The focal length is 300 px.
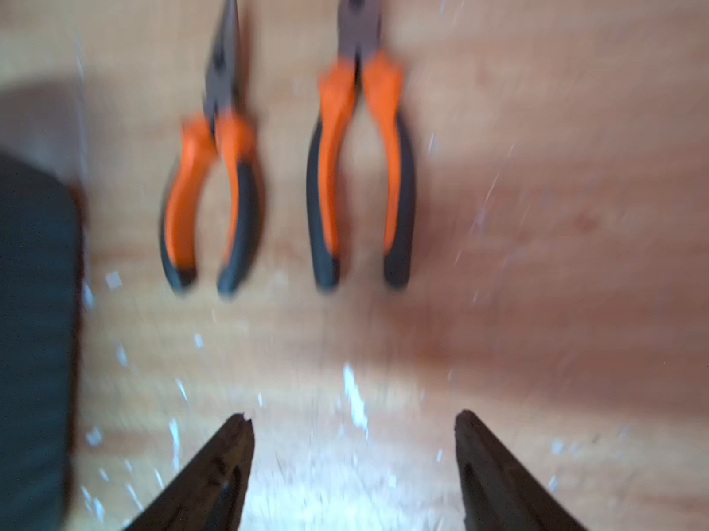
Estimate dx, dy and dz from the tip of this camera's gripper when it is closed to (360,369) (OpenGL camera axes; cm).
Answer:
(0.3, 0.0, -5.7)

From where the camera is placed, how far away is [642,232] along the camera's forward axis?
0.451 feet

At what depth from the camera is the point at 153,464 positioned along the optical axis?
0.546 ft

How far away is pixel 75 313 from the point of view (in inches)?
7.12

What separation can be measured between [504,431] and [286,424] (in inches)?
4.19

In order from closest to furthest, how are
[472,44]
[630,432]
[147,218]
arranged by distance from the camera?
[630,432] → [472,44] → [147,218]

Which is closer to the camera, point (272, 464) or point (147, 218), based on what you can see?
point (272, 464)

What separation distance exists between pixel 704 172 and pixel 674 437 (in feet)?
0.36

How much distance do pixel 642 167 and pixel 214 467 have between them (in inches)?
7.97

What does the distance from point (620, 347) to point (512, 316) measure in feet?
0.15

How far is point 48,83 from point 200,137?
154 millimetres

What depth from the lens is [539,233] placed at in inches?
5.69

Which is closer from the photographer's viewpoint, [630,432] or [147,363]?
[630,432]

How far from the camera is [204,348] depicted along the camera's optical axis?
6.62 inches

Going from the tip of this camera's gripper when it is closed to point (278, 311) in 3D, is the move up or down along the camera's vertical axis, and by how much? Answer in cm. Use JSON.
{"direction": "up", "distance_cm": 2.6}

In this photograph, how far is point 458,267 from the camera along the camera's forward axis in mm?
149

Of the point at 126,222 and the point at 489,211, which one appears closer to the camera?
the point at 489,211

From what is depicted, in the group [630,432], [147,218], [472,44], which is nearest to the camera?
[630,432]

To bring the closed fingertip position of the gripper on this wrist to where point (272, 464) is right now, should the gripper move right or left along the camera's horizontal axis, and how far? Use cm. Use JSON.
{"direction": "left", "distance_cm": 4.2}

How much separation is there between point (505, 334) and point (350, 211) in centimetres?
9.6

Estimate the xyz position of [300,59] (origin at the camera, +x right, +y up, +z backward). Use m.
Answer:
(-0.032, 0.115, -0.176)

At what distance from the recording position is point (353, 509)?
14.7cm

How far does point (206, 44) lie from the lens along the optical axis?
188 millimetres

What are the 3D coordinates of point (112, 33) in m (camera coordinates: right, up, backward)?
(-0.168, 0.151, -0.202)

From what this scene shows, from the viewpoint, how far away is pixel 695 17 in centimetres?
14.2

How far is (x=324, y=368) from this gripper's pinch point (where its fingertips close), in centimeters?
6.2

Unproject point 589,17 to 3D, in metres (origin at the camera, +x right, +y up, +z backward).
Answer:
(0.120, 0.118, -0.150)
